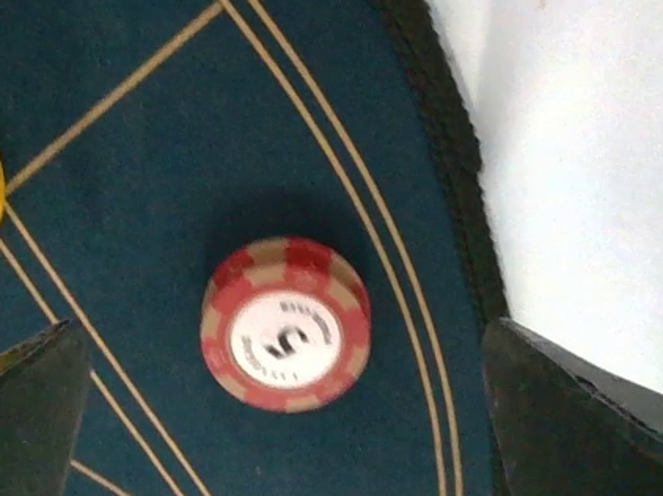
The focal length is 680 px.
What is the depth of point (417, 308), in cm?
17.1
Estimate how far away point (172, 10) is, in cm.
14.0
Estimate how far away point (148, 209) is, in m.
0.159
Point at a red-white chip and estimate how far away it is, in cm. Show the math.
Position in the image: (286, 310)
Endpoints: (201, 324), (369, 324)
Size in pixels = 369 - 201 = 168 px
Real size: about 3.9 cm
Depth = focal length * real size / size in pixels = 680 * 3.9 / 168 = 15.8 cm
